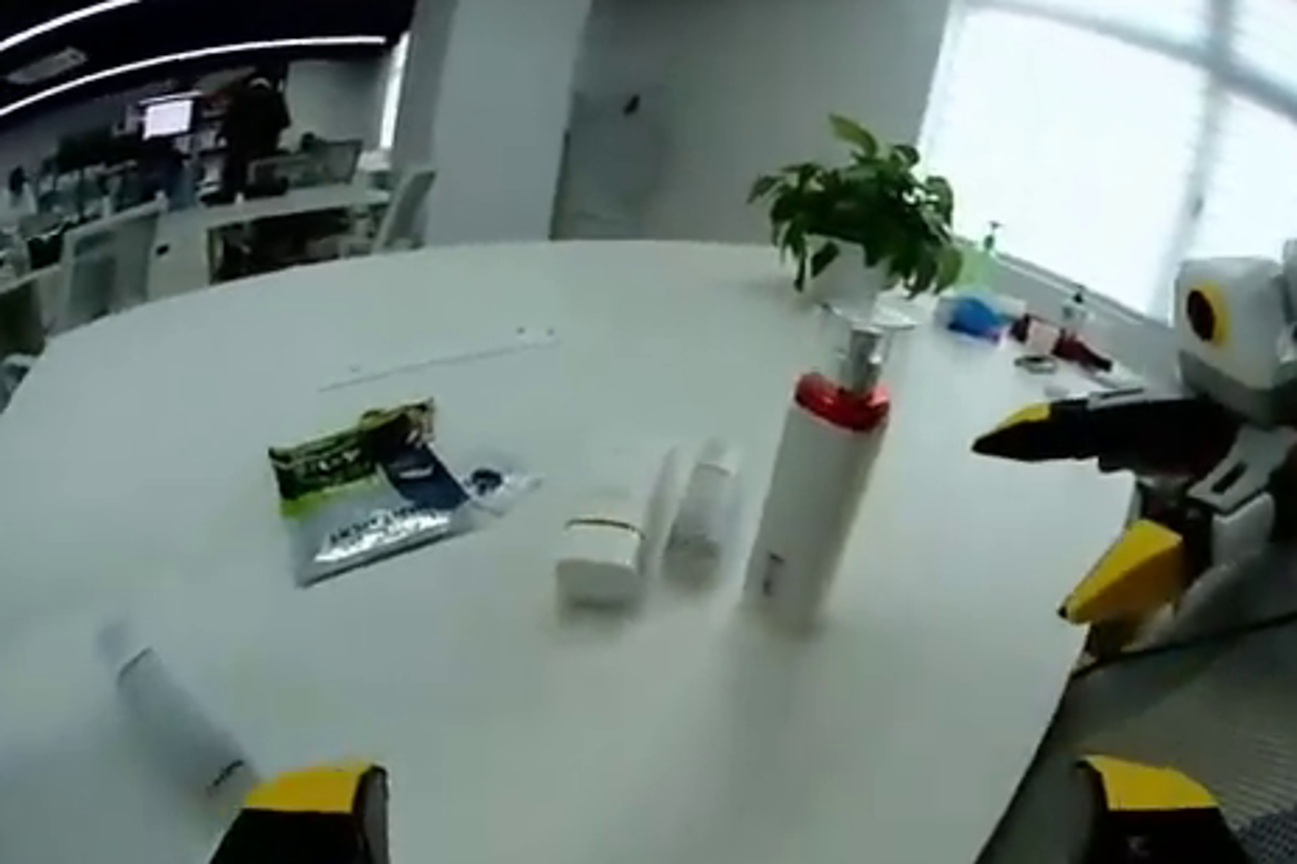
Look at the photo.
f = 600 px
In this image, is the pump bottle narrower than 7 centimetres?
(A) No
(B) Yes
(B) Yes
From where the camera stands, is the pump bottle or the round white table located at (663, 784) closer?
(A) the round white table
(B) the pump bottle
(A) the round white table
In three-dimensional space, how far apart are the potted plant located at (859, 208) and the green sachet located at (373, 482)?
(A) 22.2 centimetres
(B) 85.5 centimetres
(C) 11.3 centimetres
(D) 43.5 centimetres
(B) 85.5 centimetres
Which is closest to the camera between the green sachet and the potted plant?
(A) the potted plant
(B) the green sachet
(B) the green sachet
